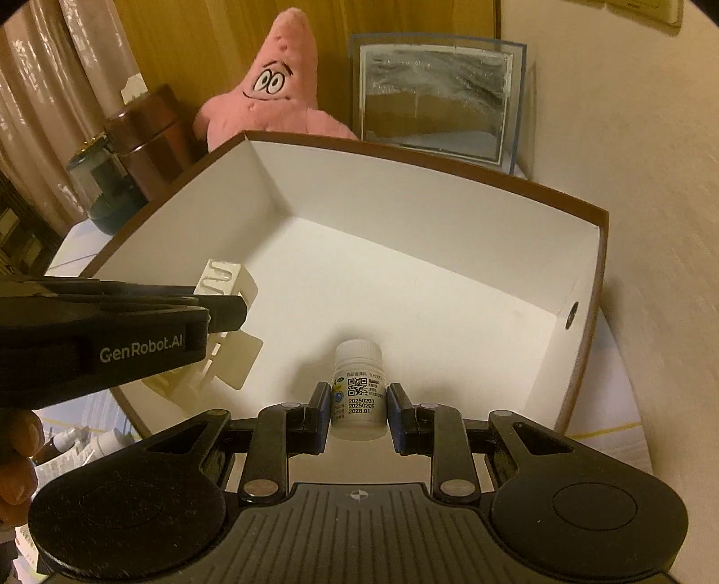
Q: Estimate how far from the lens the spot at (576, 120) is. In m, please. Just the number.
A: 0.231
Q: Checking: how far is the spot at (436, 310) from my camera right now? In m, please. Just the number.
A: 0.279
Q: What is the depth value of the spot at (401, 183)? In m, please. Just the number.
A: 0.247
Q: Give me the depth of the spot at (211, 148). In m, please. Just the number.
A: 0.352
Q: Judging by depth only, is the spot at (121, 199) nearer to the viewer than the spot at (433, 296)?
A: no
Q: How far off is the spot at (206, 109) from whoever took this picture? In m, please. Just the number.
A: 0.353
